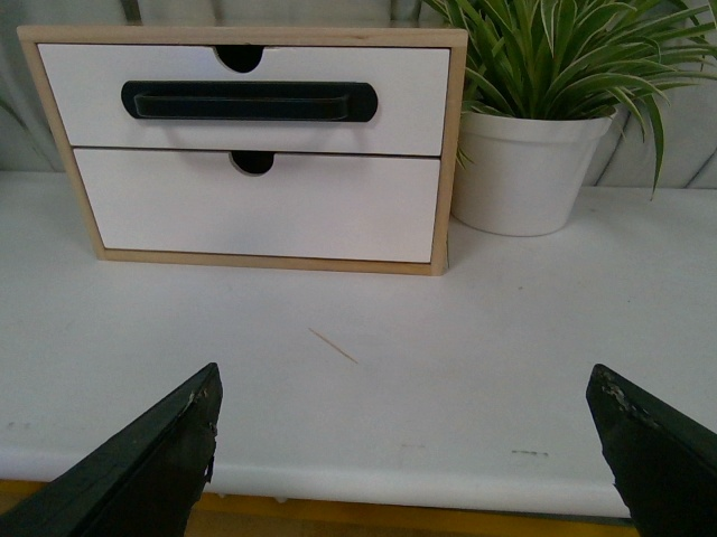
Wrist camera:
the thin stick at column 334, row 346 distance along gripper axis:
7.6 in.
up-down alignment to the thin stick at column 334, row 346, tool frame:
Down: 5.9 in.
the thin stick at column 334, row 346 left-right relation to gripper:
Left.
